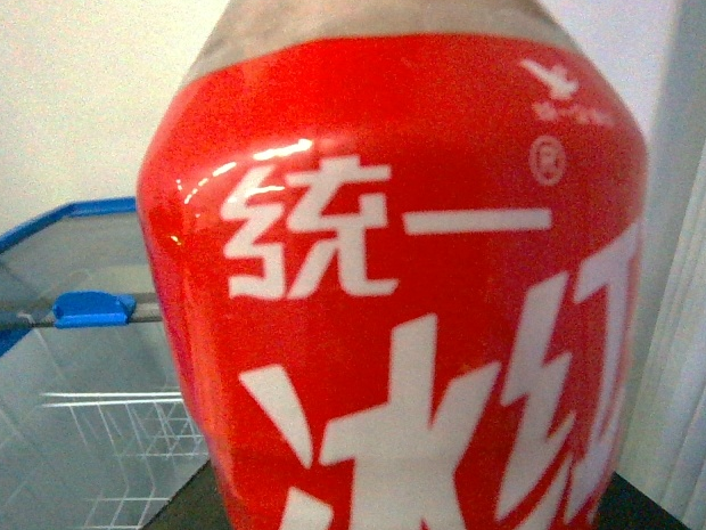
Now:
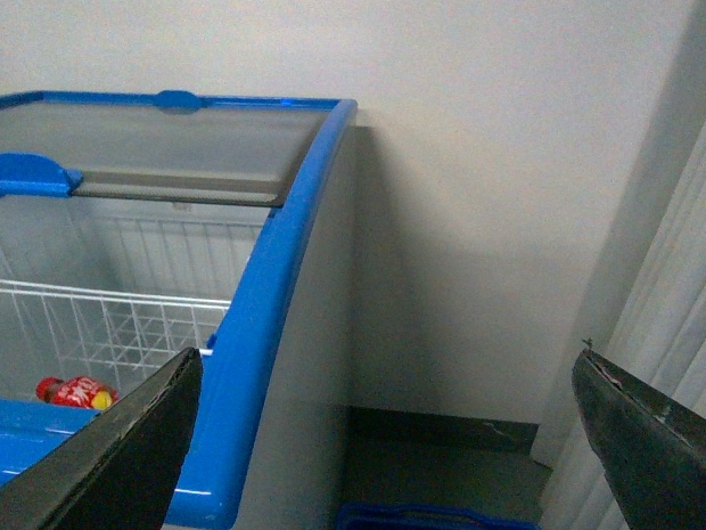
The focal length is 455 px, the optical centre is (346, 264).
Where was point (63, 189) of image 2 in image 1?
[121, 319]
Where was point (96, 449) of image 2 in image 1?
on the gripper
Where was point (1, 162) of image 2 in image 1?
[65, 301]
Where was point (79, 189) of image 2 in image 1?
[133, 316]
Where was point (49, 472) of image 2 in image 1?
on the gripper
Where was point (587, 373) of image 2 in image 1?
on the gripper
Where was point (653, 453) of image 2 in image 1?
on the gripper
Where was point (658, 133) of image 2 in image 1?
[657, 168]
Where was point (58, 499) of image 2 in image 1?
on the gripper
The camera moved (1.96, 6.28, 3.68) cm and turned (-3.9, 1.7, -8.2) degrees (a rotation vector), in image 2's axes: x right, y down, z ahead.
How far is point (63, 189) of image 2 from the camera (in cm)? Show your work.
Same point in image 1: (121, 319)
Lens distortion: small
Corrected for the turn = (121, 319) rotated by (3.9, -1.7, 8.2) degrees = (101, 255)
Shift in y = 255 - 189 = 66 px
Pixels from centre = 255 - 264 = -9 px
Depth = (focal length × move down - pixels from centre × move ahead) / shift = (455 × 6.28 - (-9) × 3.68) / 66 = (2857.4 - (-33.12)) / 66 = 2890.52 / 66 = 43.8 cm
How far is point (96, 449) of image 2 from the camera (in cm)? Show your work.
Same point in image 1: it moves with the camera, so can't triangulate
Depth by eye ≈ 6.9 cm
